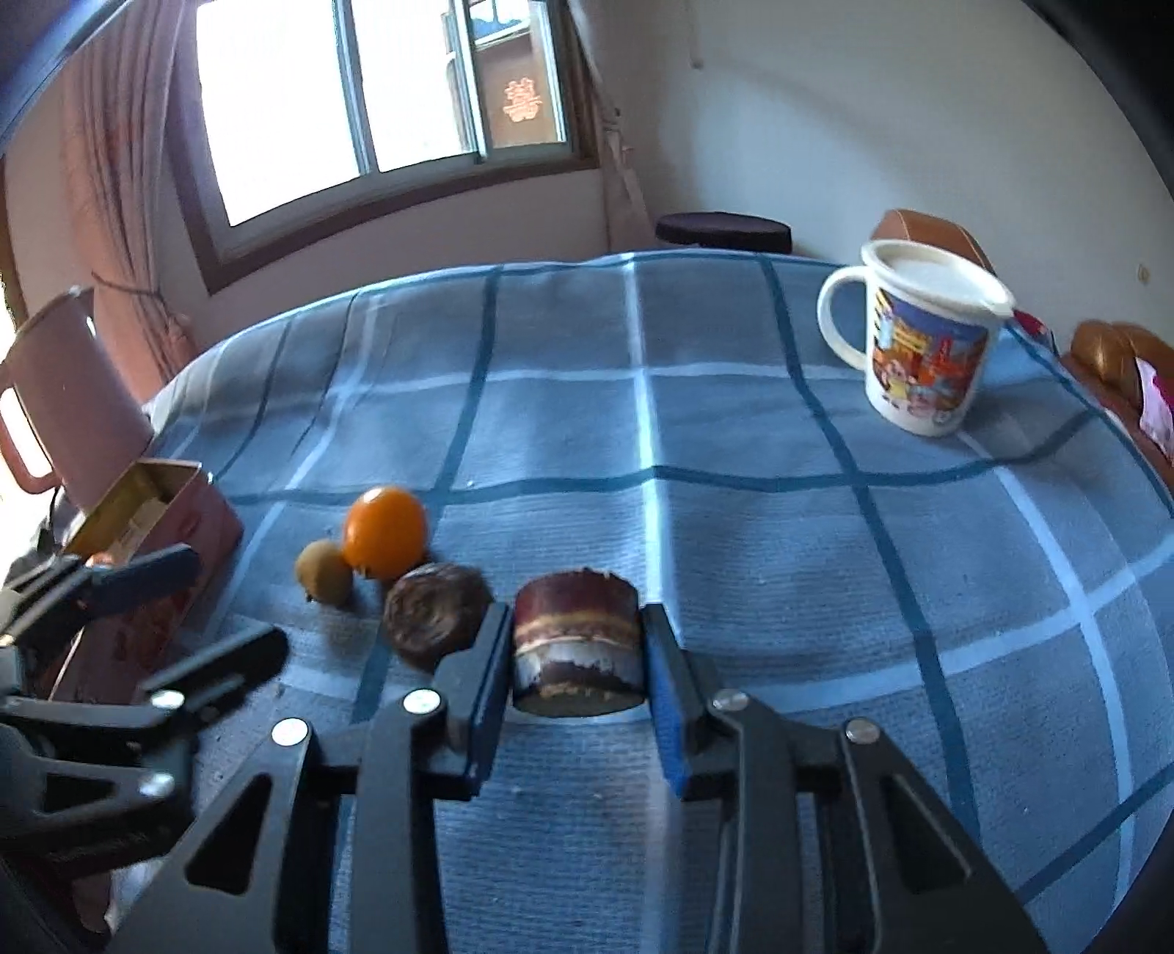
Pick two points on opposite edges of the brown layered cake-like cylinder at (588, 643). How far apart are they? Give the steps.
Physical span ≈ 3.0 cm
Edges: (514, 643), (641, 643)
Span in pixels = 641 − 514 = 127 px
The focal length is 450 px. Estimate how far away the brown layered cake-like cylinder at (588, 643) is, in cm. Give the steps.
Depth = focal length × physical span ÷ span in pixels = 450 × 3.0 ÷ 127 = 10.6 cm
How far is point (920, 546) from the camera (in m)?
0.155
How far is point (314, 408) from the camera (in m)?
0.297
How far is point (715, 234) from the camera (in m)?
1.583
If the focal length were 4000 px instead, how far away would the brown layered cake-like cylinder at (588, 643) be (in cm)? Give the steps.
Depth = focal length × physical span ÷ span in pixels = 4000 × 3.0 ÷ 127 = 94.5 cm
